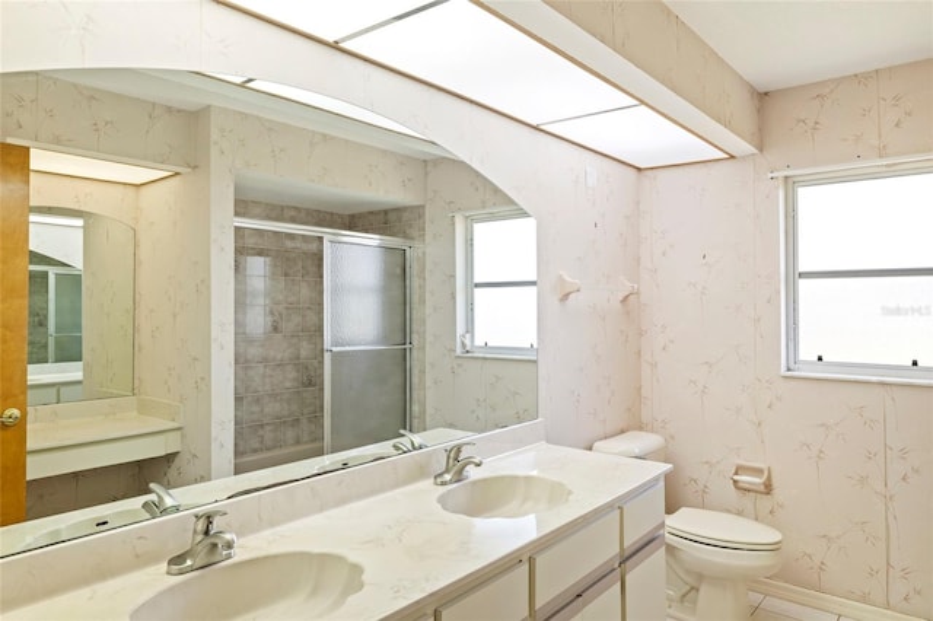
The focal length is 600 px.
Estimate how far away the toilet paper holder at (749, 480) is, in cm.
307.6
